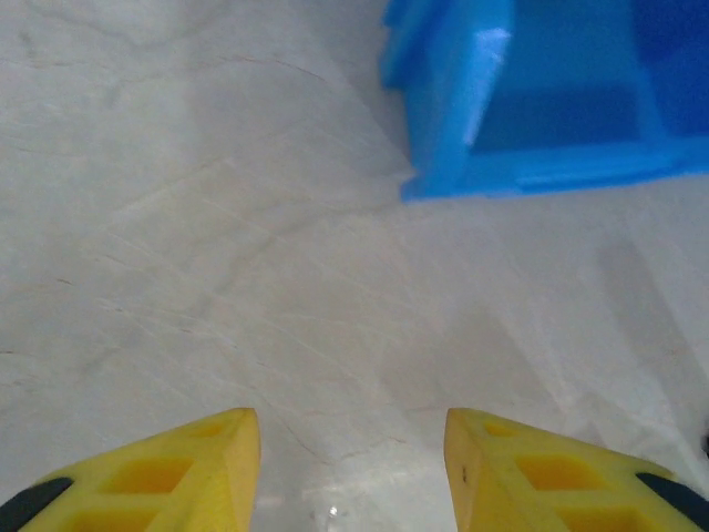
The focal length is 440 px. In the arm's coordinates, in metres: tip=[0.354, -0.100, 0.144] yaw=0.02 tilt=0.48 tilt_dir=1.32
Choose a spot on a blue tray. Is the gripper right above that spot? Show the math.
Blue tray: pixel (535, 96)
Where the gripper would land: (315, 339)
Offset right in the image ≈ 0.113 m
Offset up in the image ≈ 0.124 m
Image right, in the arm's axes = (cos(yaw), sin(yaw)) = (cos(0.02), sin(0.02)) = (1.000, 0.020)
Image up, in the arm's axes = (-sin(yaw), cos(yaw)) = (-0.020, 1.000)
Move = offset right × image right + offset up × image up = 0.113 × (1.000, 0.020) + 0.124 × (-0.020, 1.000) = (0.111, 0.126) m
Target = tip + move = (0.354, -0.100) + (0.111, 0.126) = (0.465, 0.026) m
Length of the move = √(0.111² + 0.126²) = 0.168 m
Lined up (within 0.02 m)? 0.168 ≥ 0.02, so no
